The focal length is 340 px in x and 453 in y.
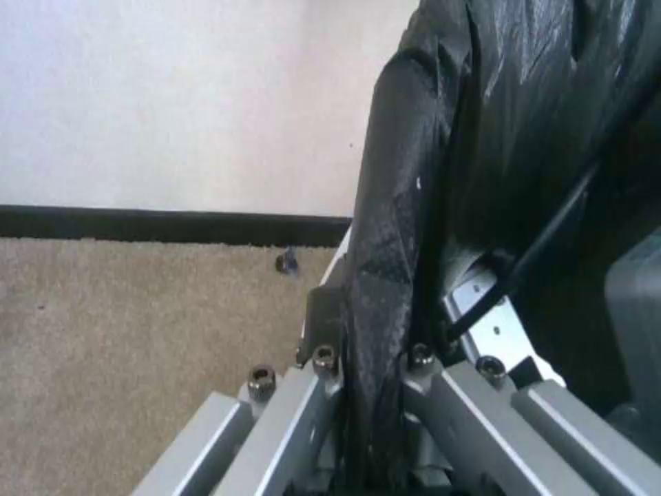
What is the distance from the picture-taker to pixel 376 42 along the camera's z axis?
0.419m

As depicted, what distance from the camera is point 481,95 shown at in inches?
5.04

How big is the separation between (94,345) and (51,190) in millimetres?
196

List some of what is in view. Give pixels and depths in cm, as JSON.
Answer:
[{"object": "bag", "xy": [376, 330], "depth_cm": 10.0}]

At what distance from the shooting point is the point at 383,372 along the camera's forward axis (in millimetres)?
97

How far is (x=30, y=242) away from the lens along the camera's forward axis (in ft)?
1.829

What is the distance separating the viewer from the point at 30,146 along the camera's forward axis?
0.465 metres

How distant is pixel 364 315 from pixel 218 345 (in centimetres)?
45.6

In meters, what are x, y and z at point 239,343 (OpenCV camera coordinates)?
(-0.137, 0.106, 0.517)

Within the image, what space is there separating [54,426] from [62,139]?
11.32 inches

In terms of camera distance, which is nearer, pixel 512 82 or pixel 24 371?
pixel 512 82

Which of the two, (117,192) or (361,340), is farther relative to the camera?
(117,192)

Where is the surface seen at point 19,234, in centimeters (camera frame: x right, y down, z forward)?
(-51.6, -2.1, 55.6)

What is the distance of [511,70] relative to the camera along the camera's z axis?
5.12 inches

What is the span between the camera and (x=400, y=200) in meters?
0.107

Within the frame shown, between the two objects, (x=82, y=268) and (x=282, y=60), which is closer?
(x=282, y=60)

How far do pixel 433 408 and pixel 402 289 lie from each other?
0.087ft

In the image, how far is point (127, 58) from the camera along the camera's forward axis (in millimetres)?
406
